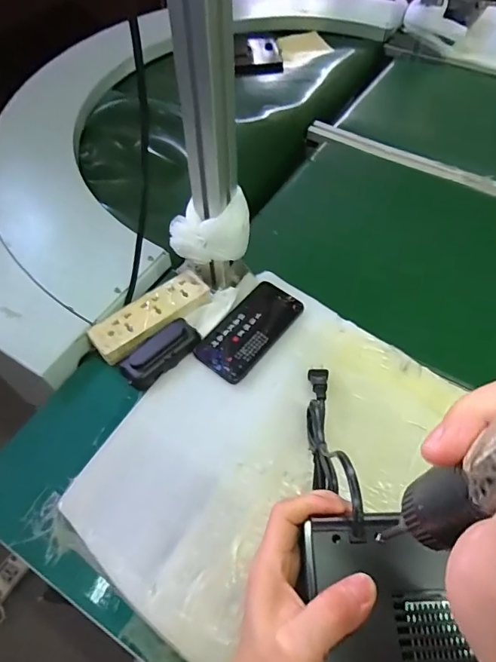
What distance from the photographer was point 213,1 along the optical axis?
1.158 feet

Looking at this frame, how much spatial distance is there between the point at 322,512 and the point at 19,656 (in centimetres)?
119.8

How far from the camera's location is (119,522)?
18.59 inches

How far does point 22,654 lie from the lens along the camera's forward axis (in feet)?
3.542

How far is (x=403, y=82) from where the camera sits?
3.408ft

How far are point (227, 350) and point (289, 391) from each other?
9.6 cm

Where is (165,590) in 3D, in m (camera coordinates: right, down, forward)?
(-0.082, 0.257, 0.436)

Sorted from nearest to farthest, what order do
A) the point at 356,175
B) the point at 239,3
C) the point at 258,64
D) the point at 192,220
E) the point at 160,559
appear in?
the point at 160,559, the point at 192,220, the point at 356,175, the point at 258,64, the point at 239,3

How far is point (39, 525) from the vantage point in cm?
47.3

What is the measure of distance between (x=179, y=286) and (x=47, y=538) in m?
0.342

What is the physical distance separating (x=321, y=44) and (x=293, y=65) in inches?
6.09

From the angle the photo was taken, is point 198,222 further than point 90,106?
No

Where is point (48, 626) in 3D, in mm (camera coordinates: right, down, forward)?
(-504, 746, 1112)

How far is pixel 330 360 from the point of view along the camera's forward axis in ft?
1.859

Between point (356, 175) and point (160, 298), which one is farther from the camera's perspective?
point (356, 175)

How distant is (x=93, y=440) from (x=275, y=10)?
6.003ft

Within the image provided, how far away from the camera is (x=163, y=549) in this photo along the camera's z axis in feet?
1.504

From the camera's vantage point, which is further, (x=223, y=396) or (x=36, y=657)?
(x=36, y=657)

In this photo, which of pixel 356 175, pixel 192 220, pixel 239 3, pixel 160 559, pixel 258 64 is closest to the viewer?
pixel 160 559

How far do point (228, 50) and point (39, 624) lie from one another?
4.329 ft

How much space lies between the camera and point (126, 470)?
499mm

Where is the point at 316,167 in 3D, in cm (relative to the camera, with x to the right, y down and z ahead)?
(13.2, -31.8, 85.4)

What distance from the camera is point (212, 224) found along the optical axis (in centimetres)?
53.0
